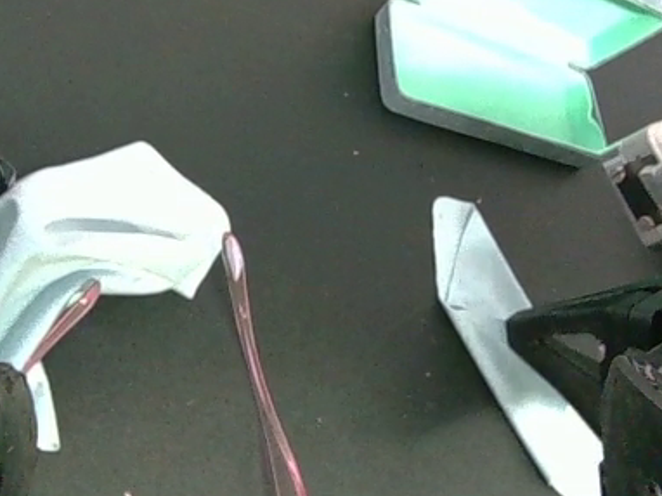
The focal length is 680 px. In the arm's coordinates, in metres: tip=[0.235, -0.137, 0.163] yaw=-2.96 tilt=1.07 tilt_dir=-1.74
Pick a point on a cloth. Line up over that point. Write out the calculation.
Cloth: pixel (113, 217)
Spot straight below the gripper: (59, 480)
Gap right in the image ≈ 0.000 m
Gap up in the image ≈ 0.087 m
Image right, in the arm's axes = (cos(yaw), sin(yaw)) = (cos(-2.96), sin(-2.96)) = (-0.984, -0.181)
Image up, in the arm's axes = (-sin(yaw), cos(yaw)) = (0.181, -0.984)
Move = gap right · image right + gap up · image up = 0.000 · (-0.984, -0.181) + 0.087 · (0.181, -0.984) = (0.016, -0.086) m
Target = tip + move = (0.235, -0.137) + (0.016, -0.086) = (0.251, -0.223) m
Distance to move = √(0.016² + (-0.086)²) = 0.087 m
Lined up to begin with (within 0.02 m)? 0.087 ≥ 0.02, so no
